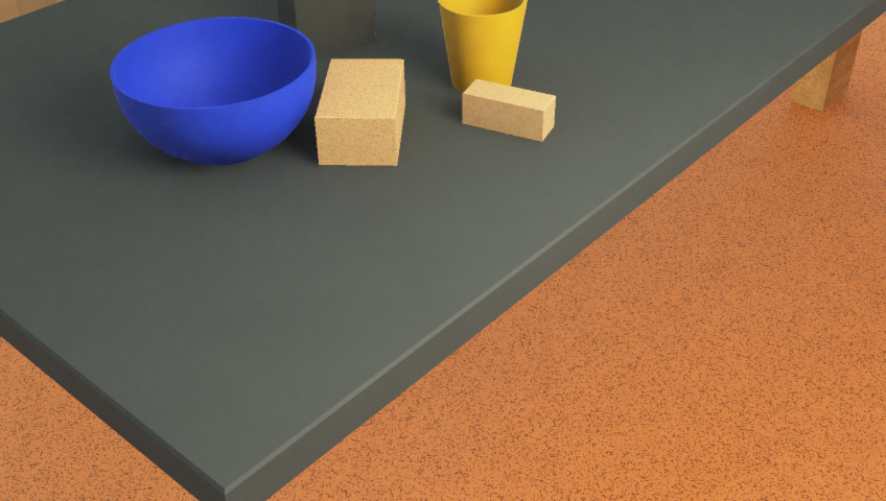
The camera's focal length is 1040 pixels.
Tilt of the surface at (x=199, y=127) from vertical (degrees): 7
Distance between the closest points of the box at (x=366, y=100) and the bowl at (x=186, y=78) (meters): 0.006
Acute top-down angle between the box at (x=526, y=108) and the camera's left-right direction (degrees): 26
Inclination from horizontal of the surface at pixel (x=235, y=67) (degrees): 61
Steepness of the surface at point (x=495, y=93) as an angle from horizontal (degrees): 1
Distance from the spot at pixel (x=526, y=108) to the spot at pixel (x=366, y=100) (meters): 0.122
